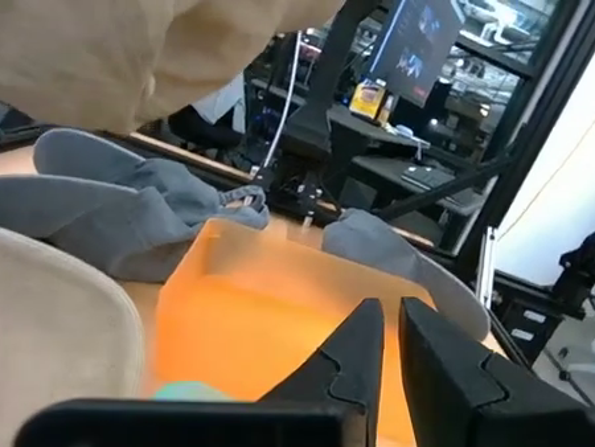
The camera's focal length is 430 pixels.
Distance from the claw tips to the tan hat seen at (28, 325) is estimated at 0.22m.
